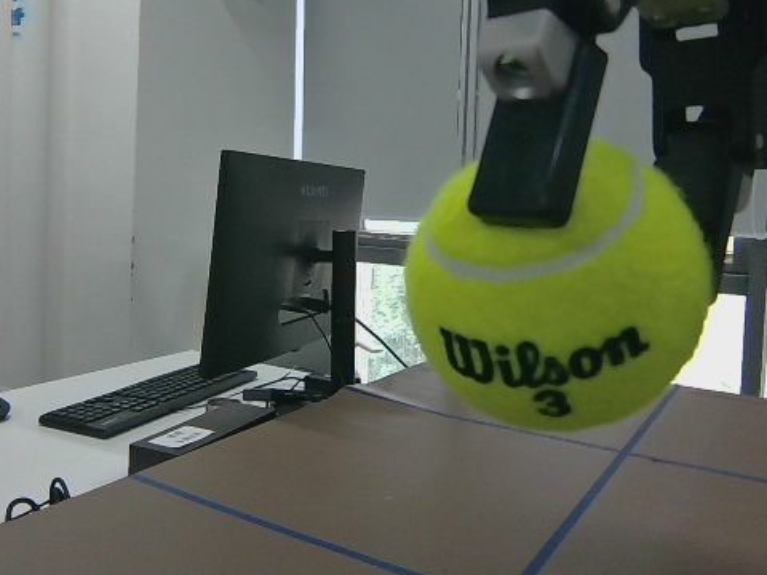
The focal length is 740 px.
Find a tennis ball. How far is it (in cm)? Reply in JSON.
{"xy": [561, 328], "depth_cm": 15.1}
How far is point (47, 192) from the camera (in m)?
2.482
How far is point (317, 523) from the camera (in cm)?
65.9
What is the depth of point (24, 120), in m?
2.400
